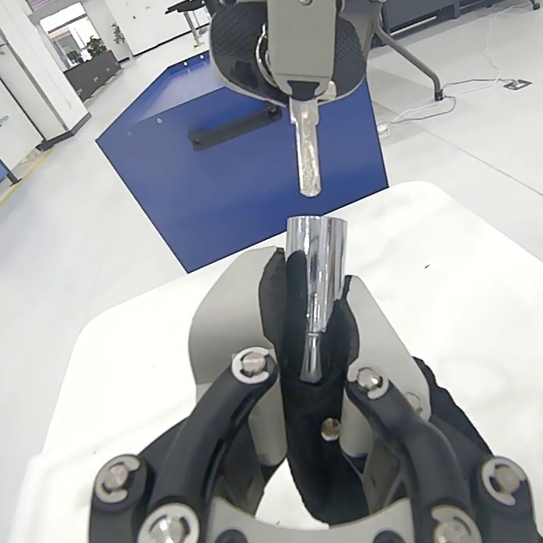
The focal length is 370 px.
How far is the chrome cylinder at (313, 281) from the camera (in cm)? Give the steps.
True span ≈ 4.9 cm
Edges: (308, 381), (317, 216)
Span in the image = √((317 - 308)² + (381 - 216)²) = 165 px
Depth = focal length × true span / span in the image = 370 × 4.9 / 165 = 11.0 cm
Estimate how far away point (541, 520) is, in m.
0.235
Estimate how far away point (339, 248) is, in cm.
11.2
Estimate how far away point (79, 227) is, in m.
2.606
